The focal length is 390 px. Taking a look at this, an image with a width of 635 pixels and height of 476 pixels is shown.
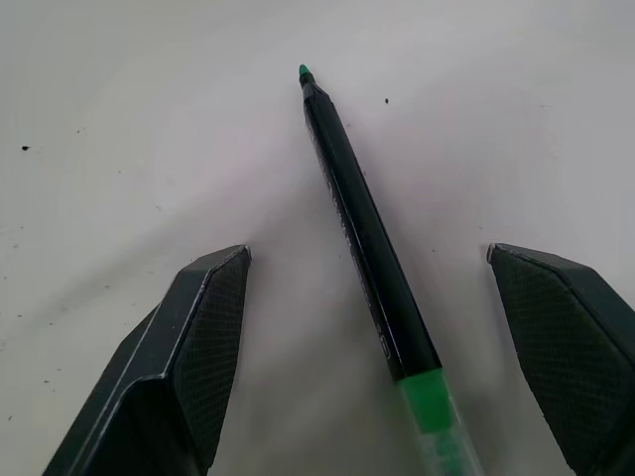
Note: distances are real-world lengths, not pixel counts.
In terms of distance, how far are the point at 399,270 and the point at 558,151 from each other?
2.66 inches

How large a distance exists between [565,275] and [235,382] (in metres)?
0.073

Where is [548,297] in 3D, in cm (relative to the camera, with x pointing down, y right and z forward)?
(1.1, 4.5, 7.4)

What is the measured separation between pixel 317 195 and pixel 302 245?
1.5 centimetres

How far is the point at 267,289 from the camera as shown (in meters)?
0.101

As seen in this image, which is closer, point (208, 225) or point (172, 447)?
point (172, 447)

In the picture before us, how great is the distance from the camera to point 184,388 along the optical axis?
0.061m

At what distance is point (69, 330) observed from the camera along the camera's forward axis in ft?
0.322

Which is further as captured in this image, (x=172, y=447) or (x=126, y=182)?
(x=126, y=182)

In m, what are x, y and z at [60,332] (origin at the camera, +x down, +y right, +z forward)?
(0.024, -0.064, 0.098)

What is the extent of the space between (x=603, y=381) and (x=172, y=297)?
71 mm

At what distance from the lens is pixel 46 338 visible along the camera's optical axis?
0.098 meters

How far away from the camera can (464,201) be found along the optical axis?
10.9cm

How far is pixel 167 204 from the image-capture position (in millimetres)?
110

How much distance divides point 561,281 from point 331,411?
5.6cm

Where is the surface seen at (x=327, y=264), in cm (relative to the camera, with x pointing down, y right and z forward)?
(0.7, 0.4, 10.3)

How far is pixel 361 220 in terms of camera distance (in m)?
0.092

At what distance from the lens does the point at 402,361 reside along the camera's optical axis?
0.082m

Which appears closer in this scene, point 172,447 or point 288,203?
point 172,447

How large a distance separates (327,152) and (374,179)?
0.017 m

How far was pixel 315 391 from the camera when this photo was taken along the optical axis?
9.2 centimetres
